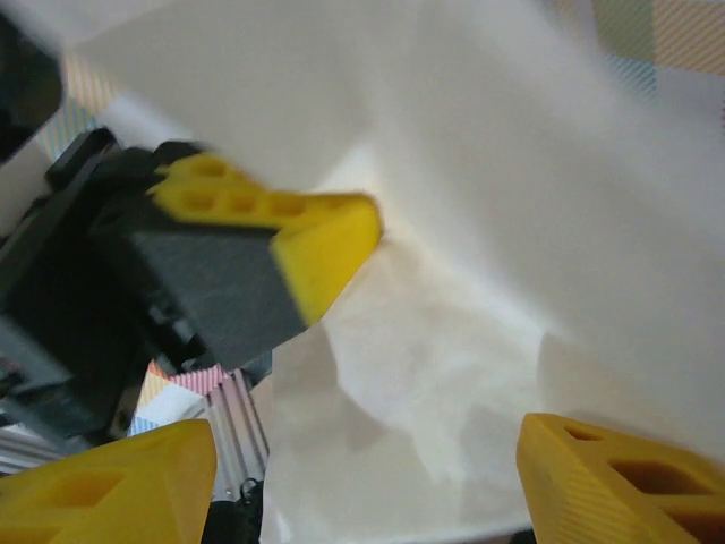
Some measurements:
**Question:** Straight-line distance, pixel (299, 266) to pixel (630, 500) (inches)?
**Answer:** 3.6 inches.

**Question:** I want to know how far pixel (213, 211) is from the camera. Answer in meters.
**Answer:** 0.122 meters.

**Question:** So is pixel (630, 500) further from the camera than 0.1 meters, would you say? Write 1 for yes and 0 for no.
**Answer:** 0

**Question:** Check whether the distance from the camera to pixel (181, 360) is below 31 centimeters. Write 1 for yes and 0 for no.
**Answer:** 1

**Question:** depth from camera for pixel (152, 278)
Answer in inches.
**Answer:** 4.9 inches.

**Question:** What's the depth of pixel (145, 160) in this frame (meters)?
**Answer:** 0.138 meters.

